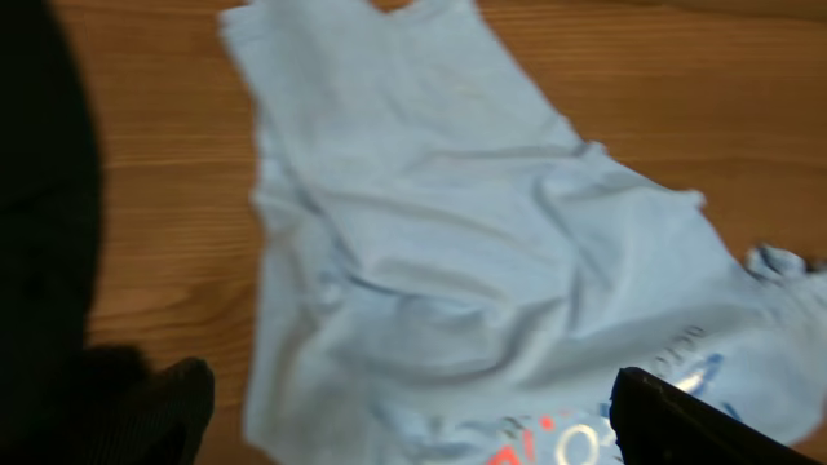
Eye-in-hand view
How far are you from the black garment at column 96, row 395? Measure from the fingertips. 251 millimeters
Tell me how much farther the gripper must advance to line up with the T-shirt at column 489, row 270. 218 millimeters
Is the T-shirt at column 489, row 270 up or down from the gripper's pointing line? down
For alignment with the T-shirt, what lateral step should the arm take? 59 millimeters to the right
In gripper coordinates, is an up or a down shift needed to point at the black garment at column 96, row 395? down
